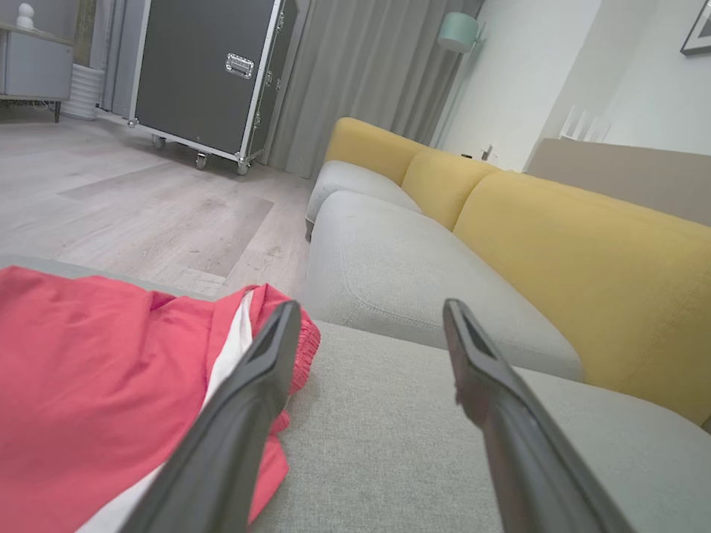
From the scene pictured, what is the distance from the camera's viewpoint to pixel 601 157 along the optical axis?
1.365 meters

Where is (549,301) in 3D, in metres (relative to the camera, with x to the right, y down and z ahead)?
(0.521, 0.094, 0.944)

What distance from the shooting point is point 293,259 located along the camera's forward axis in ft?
5.188

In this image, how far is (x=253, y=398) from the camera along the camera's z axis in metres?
0.073

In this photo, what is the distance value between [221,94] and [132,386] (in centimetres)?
249.8

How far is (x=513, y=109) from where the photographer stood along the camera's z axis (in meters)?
2.122

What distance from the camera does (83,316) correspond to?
0.708ft

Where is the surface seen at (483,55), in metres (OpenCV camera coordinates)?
(1.019, -1.670, 2.857)

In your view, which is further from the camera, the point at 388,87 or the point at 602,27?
the point at 388,87

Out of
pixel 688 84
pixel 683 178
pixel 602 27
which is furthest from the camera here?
pixel 602 27

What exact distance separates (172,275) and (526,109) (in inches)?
76.88

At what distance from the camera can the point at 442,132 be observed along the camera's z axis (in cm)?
332.0

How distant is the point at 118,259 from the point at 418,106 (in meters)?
3.100

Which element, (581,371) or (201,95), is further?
(201,95)

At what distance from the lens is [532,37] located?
85.58 inches

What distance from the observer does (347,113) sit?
3.429 metres

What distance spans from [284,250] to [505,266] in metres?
0.936

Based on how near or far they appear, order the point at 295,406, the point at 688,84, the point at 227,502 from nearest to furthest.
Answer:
the point at 227,502 → the point at 295,406 → the point at 688,84

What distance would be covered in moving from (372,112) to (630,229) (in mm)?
3021

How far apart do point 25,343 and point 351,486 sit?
0.202m

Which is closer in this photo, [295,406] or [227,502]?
[227,502]

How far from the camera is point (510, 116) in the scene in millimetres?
2131

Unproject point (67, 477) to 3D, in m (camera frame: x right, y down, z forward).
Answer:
(-0.132, 0.097, 0.160)
